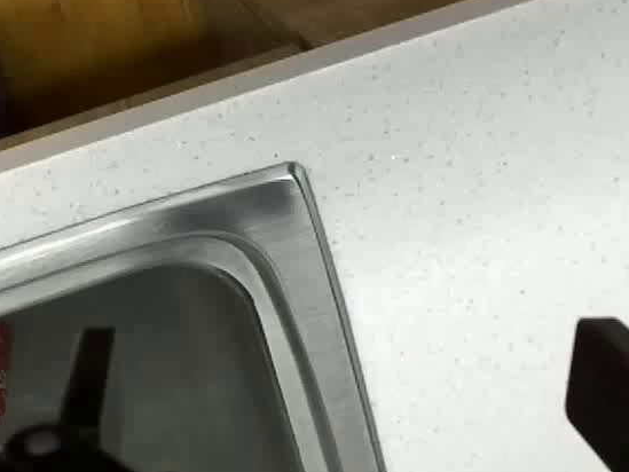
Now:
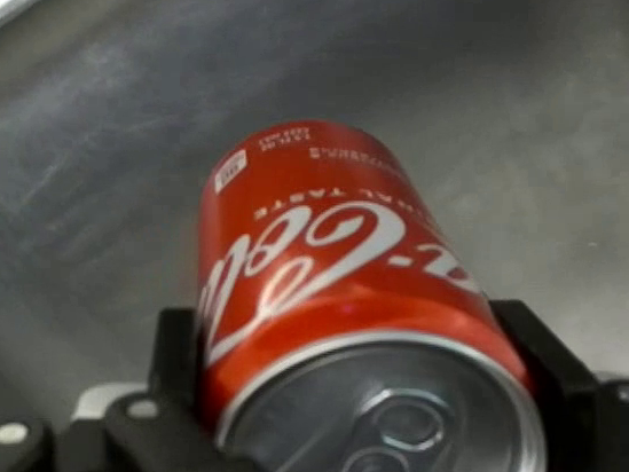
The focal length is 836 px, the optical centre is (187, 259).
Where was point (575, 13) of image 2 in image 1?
[219, 350]
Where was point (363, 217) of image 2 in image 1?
moved
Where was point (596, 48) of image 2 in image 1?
[229, 369]
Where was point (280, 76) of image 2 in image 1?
[48, 352]
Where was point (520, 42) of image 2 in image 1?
[188, 359]
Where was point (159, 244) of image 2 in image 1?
out of view
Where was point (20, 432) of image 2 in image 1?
on the gripper
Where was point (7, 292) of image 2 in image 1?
out of view
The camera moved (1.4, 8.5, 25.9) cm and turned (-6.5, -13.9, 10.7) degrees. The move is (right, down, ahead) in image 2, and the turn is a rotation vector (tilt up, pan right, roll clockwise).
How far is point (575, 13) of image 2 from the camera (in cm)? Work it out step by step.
Match in image 1: (219, 350)
Lens distortion: small
With the camera's turn undone = (219, 350) rotated by (6.5, 13.9, -10.7) degrees = (435, 229)
Shift in y = 229 − 13 = 216 px
Pixels from centre = 229 − 259 = -30 px
Depth = (focal length × move down − pixels from centre × move ahead) / shift = (836 × 8.5 − (-30) × 25.9) / 216 = (7106 − (-777)) / 216 = 7883 / 216 = 36.5 cm
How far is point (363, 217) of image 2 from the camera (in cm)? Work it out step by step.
Match in image 1: it moved, so can't triangulate
Depth by eye ≈ 15.5 cm
